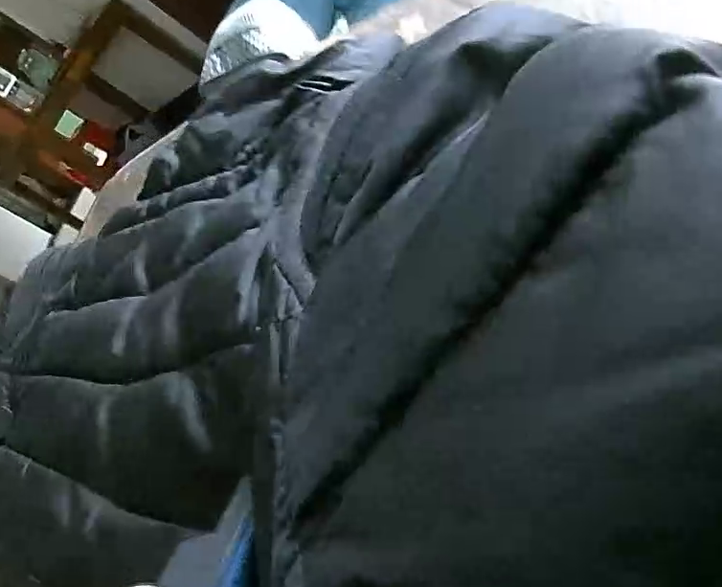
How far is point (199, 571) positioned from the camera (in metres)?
0.079

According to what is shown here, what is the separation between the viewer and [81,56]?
5.996 feet

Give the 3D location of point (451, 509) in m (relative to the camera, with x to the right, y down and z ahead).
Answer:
(0.011, 0.026, 0.067)

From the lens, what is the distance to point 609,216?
2.60 inches

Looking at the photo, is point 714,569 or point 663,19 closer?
point 714,569

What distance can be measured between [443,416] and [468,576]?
0.021 m

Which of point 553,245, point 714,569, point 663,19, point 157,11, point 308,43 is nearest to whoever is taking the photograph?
point 714,569

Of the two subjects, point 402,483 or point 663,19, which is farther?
point 663,19

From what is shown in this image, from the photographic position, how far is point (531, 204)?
0.232 feet

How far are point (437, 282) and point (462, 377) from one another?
1.3cm

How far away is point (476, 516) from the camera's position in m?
0.065

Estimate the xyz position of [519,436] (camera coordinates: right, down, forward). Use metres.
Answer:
(0.018, 0.016, 0.065)

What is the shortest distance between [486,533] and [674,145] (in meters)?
0.052

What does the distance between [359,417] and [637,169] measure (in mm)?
49

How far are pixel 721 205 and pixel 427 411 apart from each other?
0.045 meters

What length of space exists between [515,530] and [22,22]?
268.2 centimetres

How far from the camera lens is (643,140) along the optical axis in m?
0.066

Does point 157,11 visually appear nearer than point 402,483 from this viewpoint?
No

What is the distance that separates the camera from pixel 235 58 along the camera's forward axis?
1.052m

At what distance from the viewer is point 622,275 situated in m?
0.063

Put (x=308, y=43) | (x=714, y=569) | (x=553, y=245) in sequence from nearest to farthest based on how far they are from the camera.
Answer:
(x=714, y=569)
(x=553, y=245)
(x=308, y=43)

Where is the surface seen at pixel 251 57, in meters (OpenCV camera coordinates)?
(-0.206, -0.438, 1.026)

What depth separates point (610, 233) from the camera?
0.065 m
